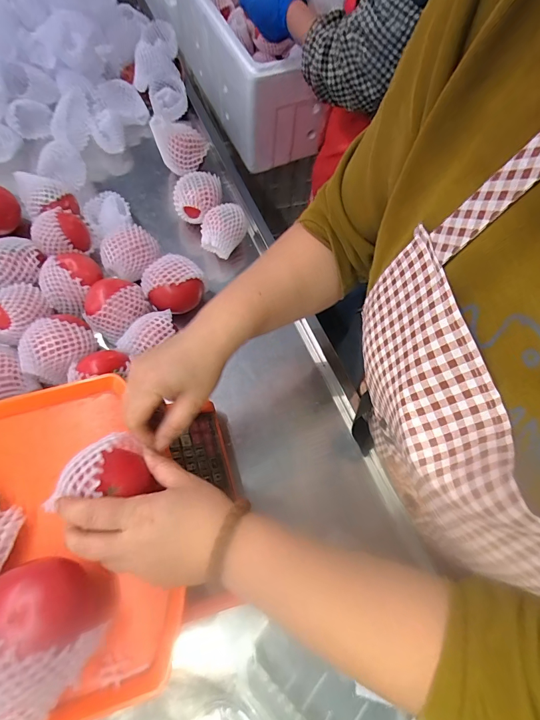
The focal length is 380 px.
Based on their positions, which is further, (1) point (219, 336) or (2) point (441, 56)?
(1) point (219, 336)

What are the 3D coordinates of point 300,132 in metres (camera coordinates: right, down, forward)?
(0.075, -0.551, 0.920)

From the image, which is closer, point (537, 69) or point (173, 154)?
point (537, 69)

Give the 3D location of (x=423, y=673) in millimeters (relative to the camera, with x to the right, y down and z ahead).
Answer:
(94, 193, 234)

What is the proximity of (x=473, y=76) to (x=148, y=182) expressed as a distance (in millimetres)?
624

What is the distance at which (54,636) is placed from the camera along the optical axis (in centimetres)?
26.6

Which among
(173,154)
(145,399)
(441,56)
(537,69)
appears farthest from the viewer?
(173,154)

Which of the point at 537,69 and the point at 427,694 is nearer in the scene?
the point at 537,69

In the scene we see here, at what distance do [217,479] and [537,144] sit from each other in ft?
1.359

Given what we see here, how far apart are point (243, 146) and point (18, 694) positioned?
108.9cm

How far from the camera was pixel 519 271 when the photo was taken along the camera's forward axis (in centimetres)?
18.8

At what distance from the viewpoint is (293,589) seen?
0.884ft

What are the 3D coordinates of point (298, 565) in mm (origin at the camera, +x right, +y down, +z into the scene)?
(21, 149, 276)

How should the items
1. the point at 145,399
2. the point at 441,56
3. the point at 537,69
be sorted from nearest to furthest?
1. the point at 537,69
2. the point at 441,56
3. the point at 145,399

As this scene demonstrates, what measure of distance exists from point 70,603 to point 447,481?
0.277m

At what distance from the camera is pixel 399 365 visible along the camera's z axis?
0.822 ft

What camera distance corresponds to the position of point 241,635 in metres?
0.432

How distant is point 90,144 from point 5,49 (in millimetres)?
195

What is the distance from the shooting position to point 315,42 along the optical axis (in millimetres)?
575

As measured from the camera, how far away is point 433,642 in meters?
0.237

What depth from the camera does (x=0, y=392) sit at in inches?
18.41

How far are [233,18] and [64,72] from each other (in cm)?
43.2

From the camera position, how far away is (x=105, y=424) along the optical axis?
0.400m
